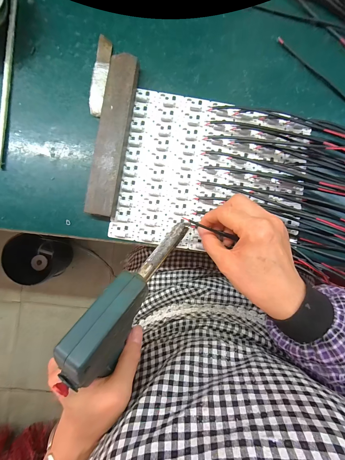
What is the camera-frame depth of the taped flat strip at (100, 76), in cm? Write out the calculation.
Opposite edges: (106, 38), (92, 116)
True size across the view: about 10.1 cm
Size in the image = sqrt((106 - 92)^2 + (116 - 38)^2) = 79 px
Focal length: about 210 px
Distance from the camera = focal length * true size / size in the image = 210 * 10.1 / 79 = 26.8 cm
